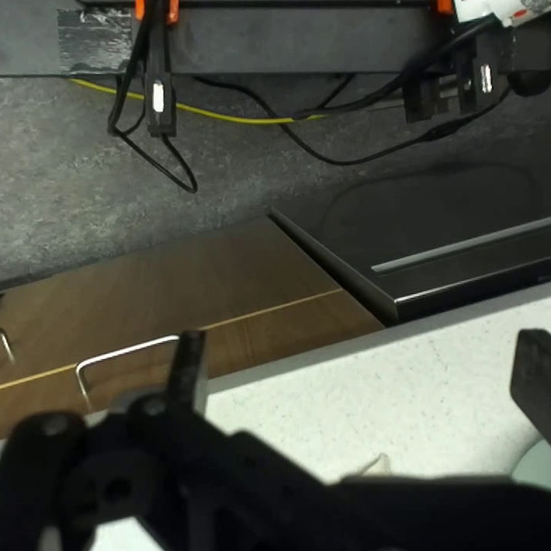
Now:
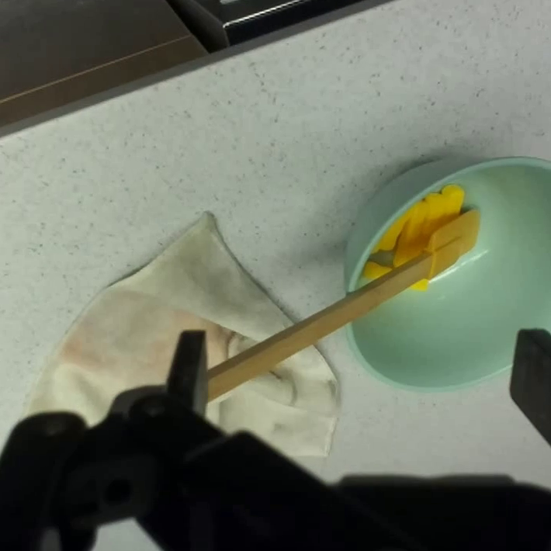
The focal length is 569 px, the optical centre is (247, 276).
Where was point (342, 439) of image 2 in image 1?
out of view
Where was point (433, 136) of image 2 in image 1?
out of view
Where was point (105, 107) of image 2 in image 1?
[316, 368]
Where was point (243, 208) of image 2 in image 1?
[412, 451]
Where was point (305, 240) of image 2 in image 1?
hidden
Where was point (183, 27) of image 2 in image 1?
[336, 282]
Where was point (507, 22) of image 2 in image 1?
out of view
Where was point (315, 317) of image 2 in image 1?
out of view
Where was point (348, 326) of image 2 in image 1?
out of view
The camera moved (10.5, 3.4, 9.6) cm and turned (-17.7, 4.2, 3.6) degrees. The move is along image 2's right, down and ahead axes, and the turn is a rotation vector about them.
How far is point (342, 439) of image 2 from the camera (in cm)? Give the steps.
Match in image 1: out of view, so can't triangulate
Depth ≈ 53.6 cm
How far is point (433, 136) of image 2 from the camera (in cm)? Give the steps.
Match in image 1: out of view, so can't triangulate
Depth ≈ 39.2 cm
